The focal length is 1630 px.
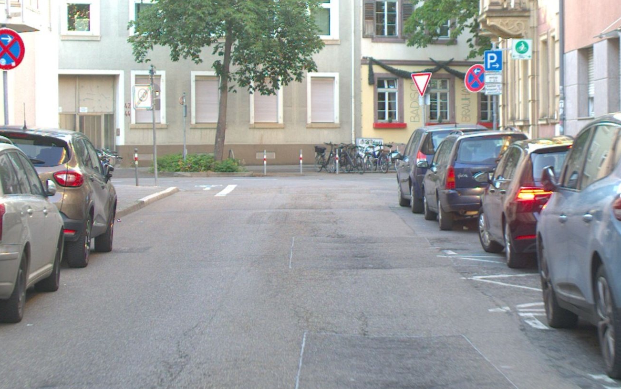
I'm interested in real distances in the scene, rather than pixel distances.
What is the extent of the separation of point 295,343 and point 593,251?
227cm

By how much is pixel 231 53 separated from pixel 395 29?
25.6ft

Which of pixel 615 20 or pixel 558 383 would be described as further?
pixel 615 20

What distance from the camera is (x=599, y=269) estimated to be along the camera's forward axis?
11006 millimetres

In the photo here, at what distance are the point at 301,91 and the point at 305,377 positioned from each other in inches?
2272

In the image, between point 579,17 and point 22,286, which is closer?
point 22,286

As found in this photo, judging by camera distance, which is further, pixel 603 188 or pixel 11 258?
pixel 11 258

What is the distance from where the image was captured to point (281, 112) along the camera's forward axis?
221ft

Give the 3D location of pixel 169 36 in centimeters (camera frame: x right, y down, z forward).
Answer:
(-516, -573, 5964)

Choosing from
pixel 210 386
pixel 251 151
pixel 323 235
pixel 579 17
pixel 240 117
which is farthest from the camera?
pixel 251 151

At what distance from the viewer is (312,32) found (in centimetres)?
5992

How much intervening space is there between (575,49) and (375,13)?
33292 mm

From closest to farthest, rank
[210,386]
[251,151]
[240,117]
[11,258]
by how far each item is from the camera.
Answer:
[210,386]
[11,258]
[240,117]
[251,151]

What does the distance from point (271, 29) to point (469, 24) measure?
1083 centimetres

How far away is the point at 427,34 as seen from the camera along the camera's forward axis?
69331 millimetres

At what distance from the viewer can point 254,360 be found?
35.3 ft

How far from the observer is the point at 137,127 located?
213ft

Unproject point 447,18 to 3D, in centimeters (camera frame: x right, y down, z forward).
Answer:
(543, -691, 6460)

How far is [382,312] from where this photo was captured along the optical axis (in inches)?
544

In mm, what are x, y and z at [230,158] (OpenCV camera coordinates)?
(-2955, -1304, 60148)

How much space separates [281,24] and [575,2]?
23.6 m

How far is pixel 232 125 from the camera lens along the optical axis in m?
66.3

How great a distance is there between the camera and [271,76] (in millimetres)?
62753
